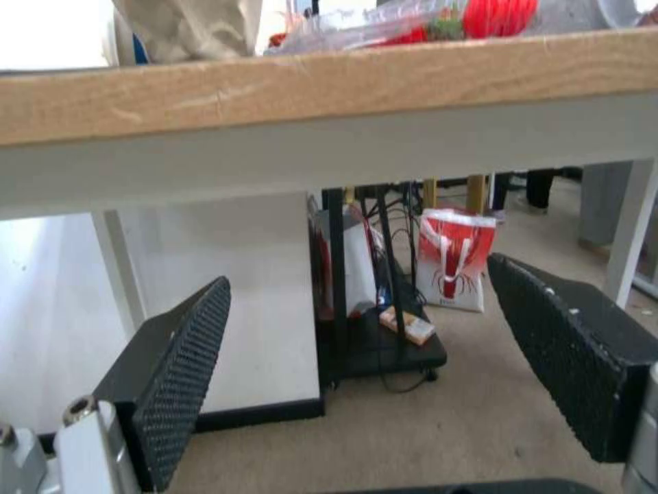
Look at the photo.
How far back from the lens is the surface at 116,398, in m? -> 0.073 m from the camera.
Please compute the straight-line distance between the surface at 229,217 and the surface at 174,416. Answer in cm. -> About 78.8 cm apart.
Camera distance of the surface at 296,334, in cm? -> Around 95.3 cm.
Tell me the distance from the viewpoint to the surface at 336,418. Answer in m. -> That's 1.025 m.
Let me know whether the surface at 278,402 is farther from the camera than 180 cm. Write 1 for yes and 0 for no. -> 0
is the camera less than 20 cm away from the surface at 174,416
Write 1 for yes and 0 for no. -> 1
